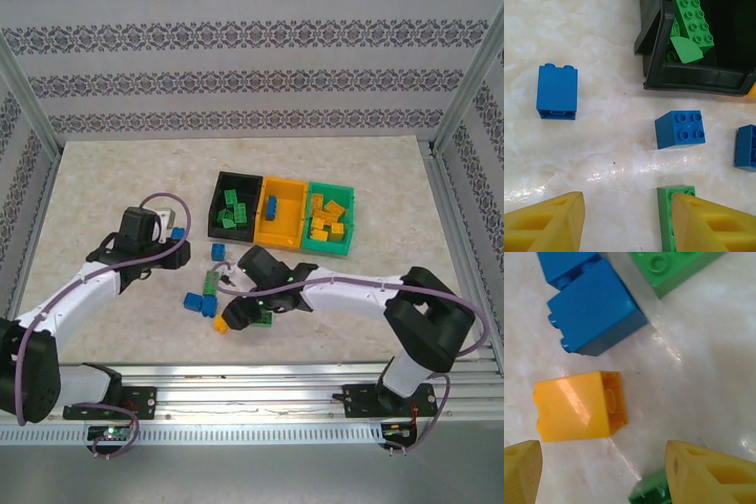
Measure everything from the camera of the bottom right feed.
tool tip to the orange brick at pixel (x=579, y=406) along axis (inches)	1.0
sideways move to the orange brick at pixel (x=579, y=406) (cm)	left: 1.2
